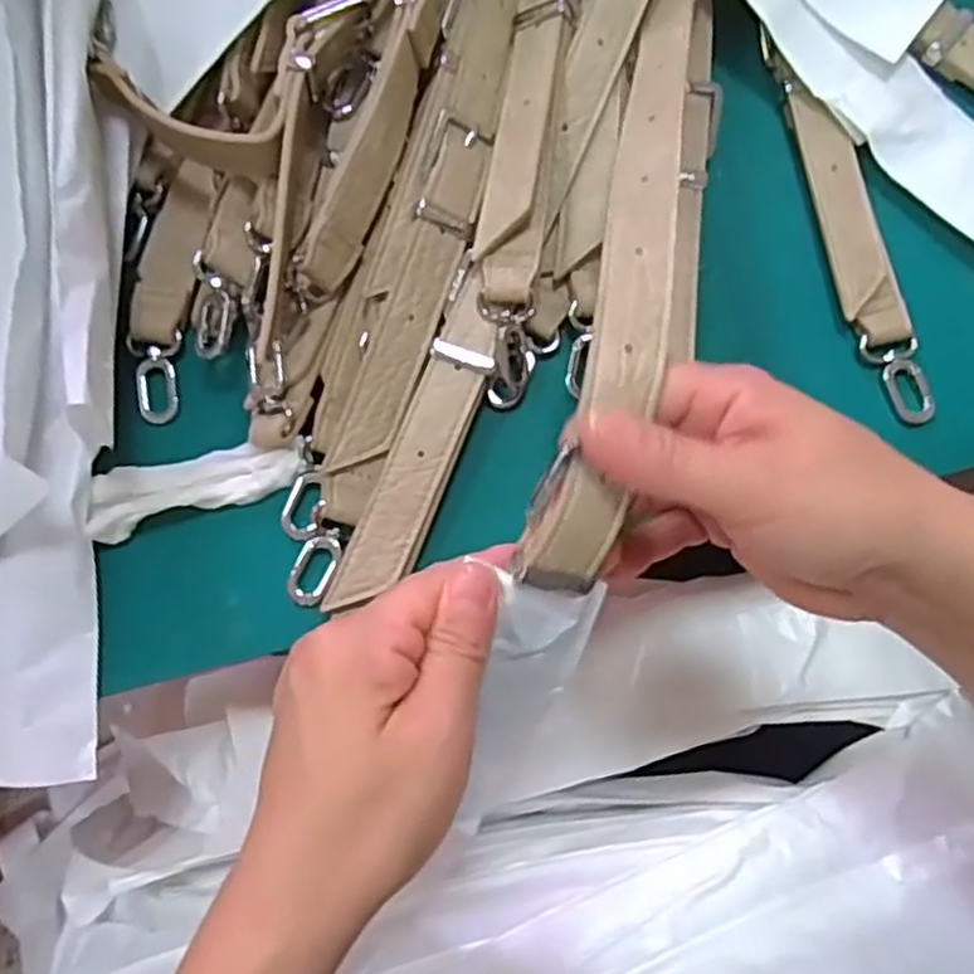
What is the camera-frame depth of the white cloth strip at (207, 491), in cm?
35.1
